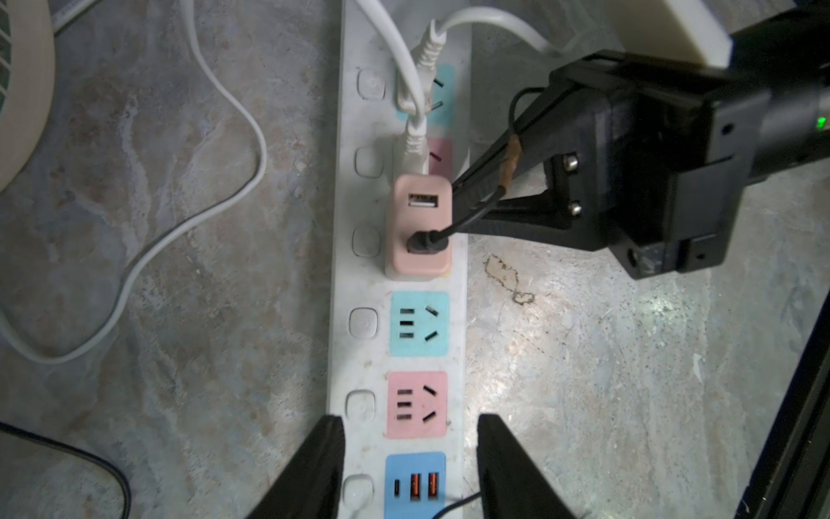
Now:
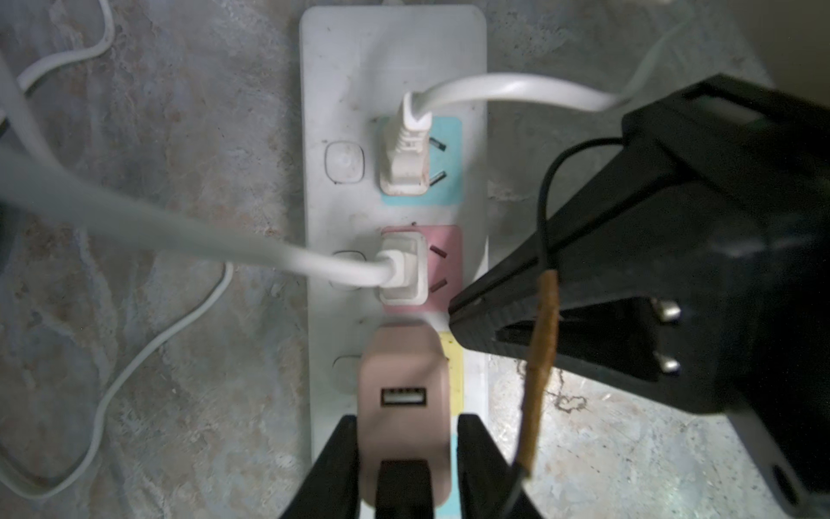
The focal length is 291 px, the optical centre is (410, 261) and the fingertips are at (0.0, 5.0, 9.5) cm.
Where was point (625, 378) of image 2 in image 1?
[553, 231]
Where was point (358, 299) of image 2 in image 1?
[375, 184]
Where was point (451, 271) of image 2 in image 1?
[444, 170]
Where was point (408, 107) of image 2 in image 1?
[433, 27]
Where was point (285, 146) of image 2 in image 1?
[315, 81]
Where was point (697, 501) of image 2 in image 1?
[610, 377]
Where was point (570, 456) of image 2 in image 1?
[523, 339]
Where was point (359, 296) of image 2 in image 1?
[376, 182]
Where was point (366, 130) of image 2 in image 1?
[388, 65]
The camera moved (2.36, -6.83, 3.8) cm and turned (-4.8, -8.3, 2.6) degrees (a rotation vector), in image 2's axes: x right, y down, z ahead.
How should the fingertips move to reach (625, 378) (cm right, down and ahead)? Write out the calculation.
In image 1: (553, 231)
Lens distortion: small
Corrected for the turn = (553, 231) rotated by (4.8, 8.3, -2.6) degrees = (610, 194)
Parallax in y = 194 - 378 = -184 px
Pixels from centre = 194 - 261 = -67 px
Depth = (focal length * move down - pixels from centre * move ahead) / parallax = (291 * (-6.83) - (-67) * 3.8) / (-184) = (-1987.53 - (-254.6)) / (-184) = -1732.93 / (-184) = 9.4 cm
Right of the camera ~ 7.0 cm
Down from the camera ~ 3.6 cm
From the fingertips = (right, down, depth) - fingertips = (7.0, 3.6, 9.4) - (0.0, 5.0, 9.5) = (7.0, -1.4, -0.1) cm
If I closed now, would that point be between the fingertips? no
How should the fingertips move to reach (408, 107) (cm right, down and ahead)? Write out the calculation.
In image 1: (433, 27)
Lens distortion: small, but non-square pixels can throw off triangulation
Estimated depth ~ 8.5 cm
Right of the camera ~ -0.1 cm
Down from the camera ~ -4.2 cm
From the fingertips = (right, down, depth) - fingertips = (-0.1, -4.2, 8.5) - (0.0, 5.0, 9.5) = (-0.1, -9.2, -1.0) cm
If I closed now, would that point be between the fingertips? no
